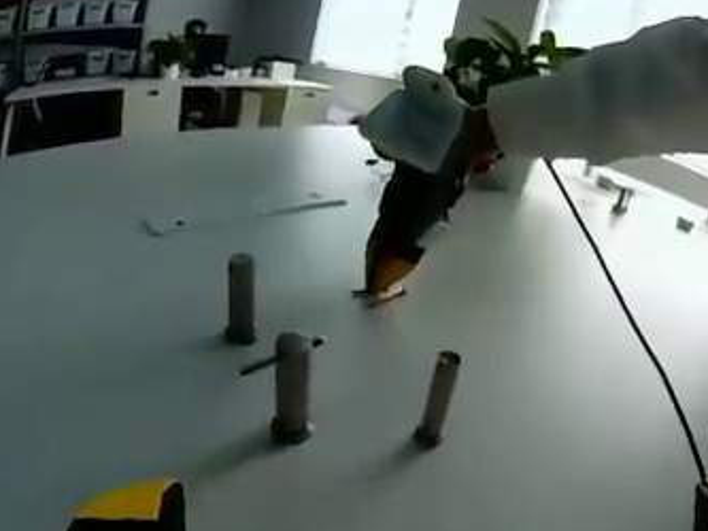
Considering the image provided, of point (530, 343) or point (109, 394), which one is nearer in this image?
point (109, 394)

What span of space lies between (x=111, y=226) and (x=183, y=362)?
28.4 centimetres

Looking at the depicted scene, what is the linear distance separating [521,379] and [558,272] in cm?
26.6

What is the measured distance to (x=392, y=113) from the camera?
0.325 meters

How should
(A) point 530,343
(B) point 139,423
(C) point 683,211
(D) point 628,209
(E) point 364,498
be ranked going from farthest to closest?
(C) point 683,211, (D) point 628,209, (A) point 530,343, (B) point 139,423, (E) point 364,498

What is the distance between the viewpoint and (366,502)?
0.216 metres

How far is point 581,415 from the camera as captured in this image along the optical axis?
0.293m

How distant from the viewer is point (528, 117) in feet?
1.054

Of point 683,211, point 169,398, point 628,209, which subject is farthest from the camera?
point 683,211

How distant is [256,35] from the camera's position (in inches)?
197.43

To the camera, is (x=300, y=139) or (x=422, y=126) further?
(x=300, y=139)

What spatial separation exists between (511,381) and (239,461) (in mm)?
213

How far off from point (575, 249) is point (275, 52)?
194.27 inches

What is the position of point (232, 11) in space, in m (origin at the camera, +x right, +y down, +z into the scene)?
(-1.668, -3.228, 4.982)

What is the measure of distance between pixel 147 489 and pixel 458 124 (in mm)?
311

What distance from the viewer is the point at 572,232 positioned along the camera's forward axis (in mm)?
731

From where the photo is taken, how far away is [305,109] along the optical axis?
3.396 meters

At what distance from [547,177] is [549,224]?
0.522 metres

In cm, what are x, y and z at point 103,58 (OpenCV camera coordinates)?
(-297.0, -236.5, 420.1)

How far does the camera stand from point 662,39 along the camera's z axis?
0.773ft

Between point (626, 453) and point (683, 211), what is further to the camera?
point (683, 211)

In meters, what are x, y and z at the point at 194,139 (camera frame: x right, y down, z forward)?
(-0.373, -0.289, 0.966)

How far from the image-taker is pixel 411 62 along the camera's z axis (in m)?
3.363
